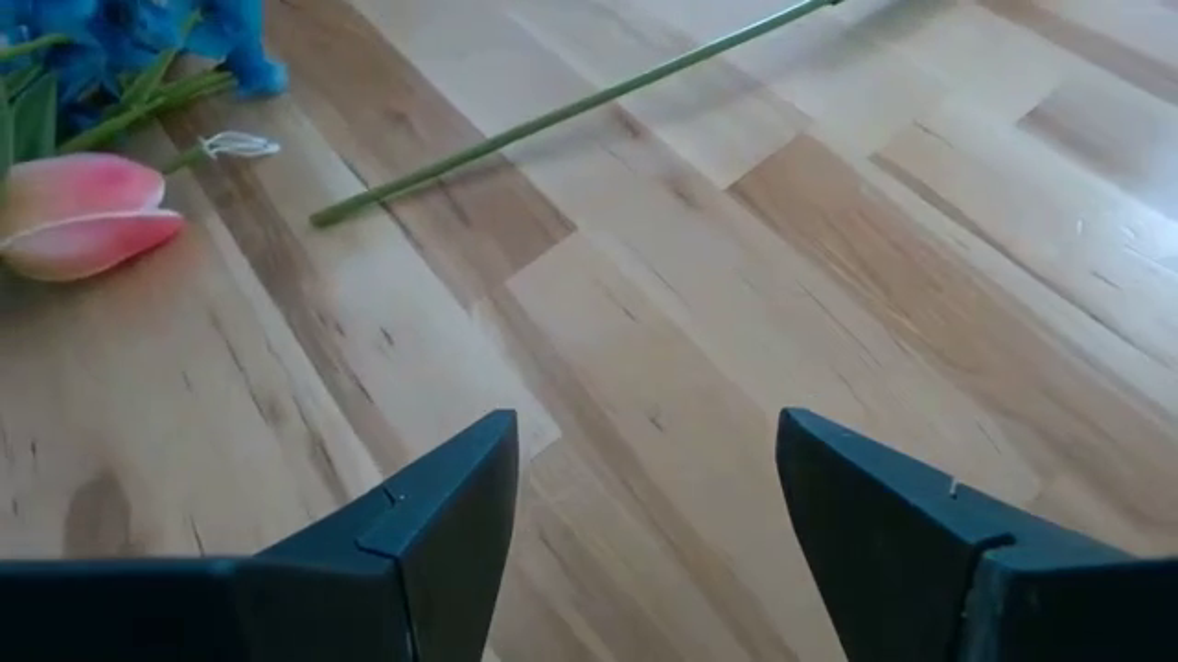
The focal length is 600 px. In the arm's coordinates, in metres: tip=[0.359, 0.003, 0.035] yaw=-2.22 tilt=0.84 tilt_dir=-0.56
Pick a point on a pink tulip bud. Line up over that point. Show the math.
Pink tulip bud: at (83, 212)
Going straight down, the gripper lands at: (662, 493)
Offset right in the image ~ -0.165 m
Offset up in the image ~ 0.079 m
Image right, in the arm's axes = (cos(yaw), sin(yaw)) = (cos(-2.22), sin(-2.22)) = (-0.605, -0.797)
Image up, in the arm's axes = (-sin(yaw), cos(yaw)) = (0.797, -0.605)
Move = offset right * image right + offset up * image up = -0.165 * (-0.605, -0.797) + 0.079 * (0.797, -0.605) = (0.163, 0.084) m
New position = tip + move = (0.359, 0.003) + (0.163, 0.084) = (0.522, 0.087) m
Distance to move = sqrt(0.163**2 + 0.084**2) = 0.183 m
Lined up already (within 0.02 m)? 0.183 >= 0.02, so no
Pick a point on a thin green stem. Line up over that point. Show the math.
Thin green stem: at (553, 118)
Going straight down, the gripper lands at: (662, 493)
Offset right in the image ~ -0.032 m
Offset up in the image ~ 0.130 m
Image right, in the arm's axes = (cos(yaw), sin(yaw)) = (cos(-2.22), sin(-2.22)) = (-0.605, -0.797)
Image up, in the arm's axes = (-sin(yaw), cos(yaw)) = (0.797, -0.605)
Move = offset right * image right + offset up * image up = -0.032 * (-0.605, -0.797) + 0.130 * (0.797, -0.605) = (0.123, -0.053) m
New position = tip + move = (0.359, 0.003) + (0.123, -0.053) = (0.482, -0.050) m
Distance to move = sqrt(0.123**2 + (-0.053)**2) = 0.134 m
Lined up already (within 0.02 m)? 0.134 >= 0.02, so no
